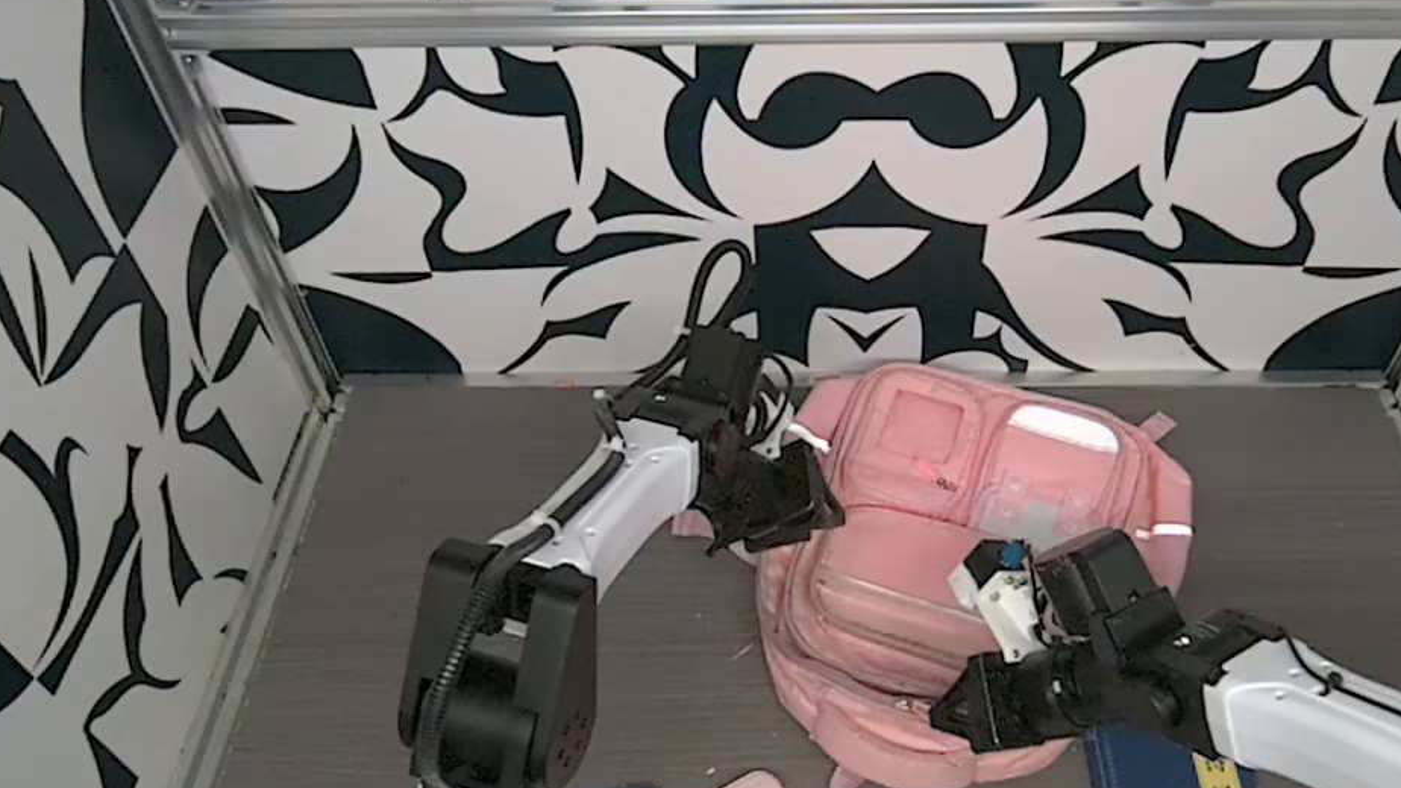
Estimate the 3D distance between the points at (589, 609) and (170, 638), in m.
0.542
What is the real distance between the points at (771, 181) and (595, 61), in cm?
19.5
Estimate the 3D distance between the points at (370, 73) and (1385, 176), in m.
0.948
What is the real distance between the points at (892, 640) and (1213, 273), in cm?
55.6
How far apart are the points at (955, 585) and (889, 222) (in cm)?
44.8
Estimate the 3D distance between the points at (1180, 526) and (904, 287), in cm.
37.0
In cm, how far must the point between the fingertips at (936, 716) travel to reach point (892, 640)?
10.1
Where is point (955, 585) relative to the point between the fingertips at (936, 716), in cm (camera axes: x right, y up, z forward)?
1.1, 10.2, -3.0
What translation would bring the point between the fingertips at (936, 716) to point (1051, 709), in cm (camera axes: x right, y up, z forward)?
6.5, 2.5, -11.0
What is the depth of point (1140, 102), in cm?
104.4
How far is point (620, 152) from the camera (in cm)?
107.8
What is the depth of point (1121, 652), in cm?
70.4
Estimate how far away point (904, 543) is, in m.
1.026
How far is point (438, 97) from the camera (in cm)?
102.6
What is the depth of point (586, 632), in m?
0.629
